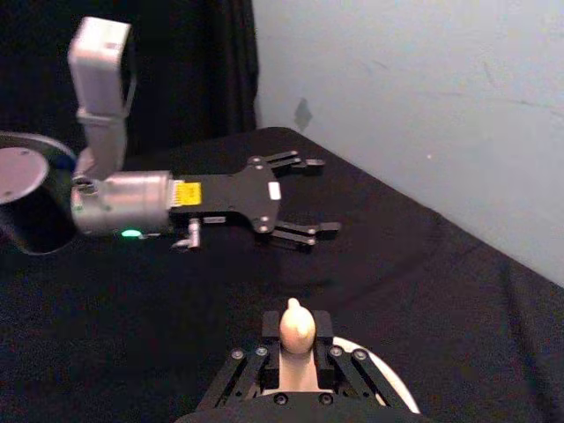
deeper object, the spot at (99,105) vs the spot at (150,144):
the spot at (150,144)
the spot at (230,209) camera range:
301 millimetres
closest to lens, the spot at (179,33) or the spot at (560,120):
the spot at (560,120)
